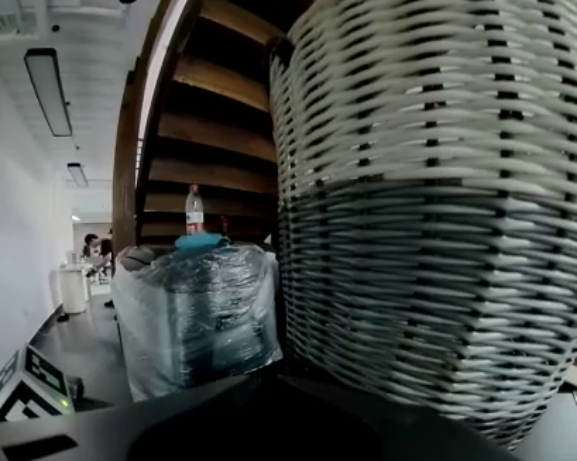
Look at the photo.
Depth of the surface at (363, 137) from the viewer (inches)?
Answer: Maybe 4.9 in.
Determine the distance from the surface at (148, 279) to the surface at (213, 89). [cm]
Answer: 86.5 cm or so.
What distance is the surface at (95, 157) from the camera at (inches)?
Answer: I'd estimate 108.2 in.
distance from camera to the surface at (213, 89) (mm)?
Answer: Roughly 878 mm.
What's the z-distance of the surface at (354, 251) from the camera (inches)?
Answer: The depth is 5.5 in.
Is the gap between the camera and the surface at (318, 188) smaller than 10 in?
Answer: Yes.
